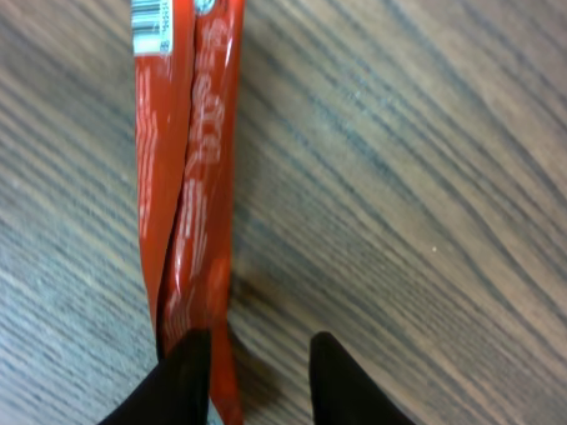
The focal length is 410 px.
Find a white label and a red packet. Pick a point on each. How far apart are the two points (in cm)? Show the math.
White label: pixel (160, 30), depth ≈ 9.0 cm
Red packet: pixel (185, 9), depth ≈ 9.0 cm
Difference in the image plane ≈ 0.7 cm
Depth difference = 9.0 - 9.0 = 0.0 cm
Distance = sqrt(difference in the image plane^2 + depth difference^2) = sqrt(0.7^2 + 0.0^2) = 0.7 cm
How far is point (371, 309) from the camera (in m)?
0.12
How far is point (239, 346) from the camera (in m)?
0.12
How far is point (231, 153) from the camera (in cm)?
9.8
